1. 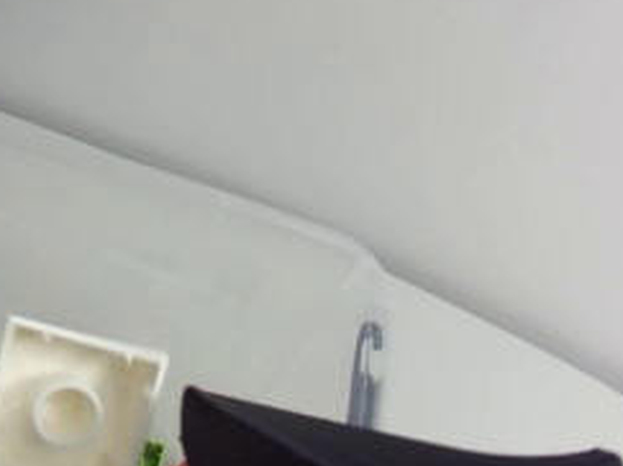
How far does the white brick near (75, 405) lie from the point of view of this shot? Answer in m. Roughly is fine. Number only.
0.10
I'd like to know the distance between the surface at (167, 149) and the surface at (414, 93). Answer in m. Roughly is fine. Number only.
0.23
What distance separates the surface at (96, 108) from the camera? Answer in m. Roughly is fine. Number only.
0.50
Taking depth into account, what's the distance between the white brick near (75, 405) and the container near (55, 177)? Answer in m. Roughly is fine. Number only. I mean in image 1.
0.14
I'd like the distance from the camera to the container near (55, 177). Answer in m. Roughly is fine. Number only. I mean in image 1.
0.22
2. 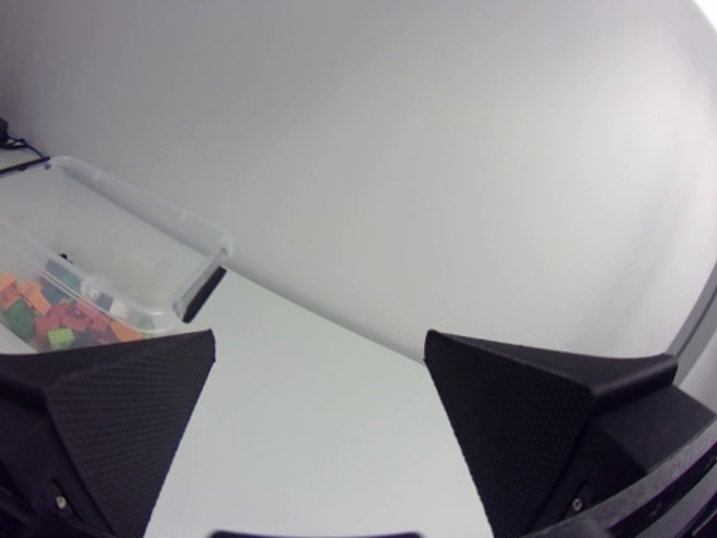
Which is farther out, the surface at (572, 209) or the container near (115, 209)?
surface at (572, 209)
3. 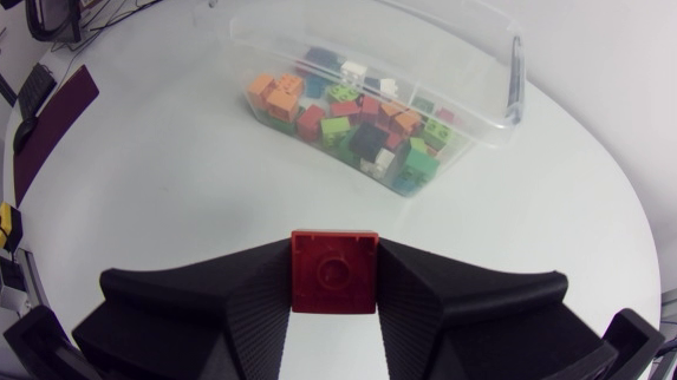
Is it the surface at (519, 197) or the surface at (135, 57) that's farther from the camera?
surface at (135, 57)
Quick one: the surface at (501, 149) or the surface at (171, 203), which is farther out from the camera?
surface at (501, 149)
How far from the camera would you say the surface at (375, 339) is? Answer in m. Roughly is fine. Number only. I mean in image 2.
0.68
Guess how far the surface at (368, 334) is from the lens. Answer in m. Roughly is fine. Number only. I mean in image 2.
0.68
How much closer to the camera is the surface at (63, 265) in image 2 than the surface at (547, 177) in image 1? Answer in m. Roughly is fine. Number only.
0.27
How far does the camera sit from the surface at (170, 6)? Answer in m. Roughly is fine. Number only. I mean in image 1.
0.43
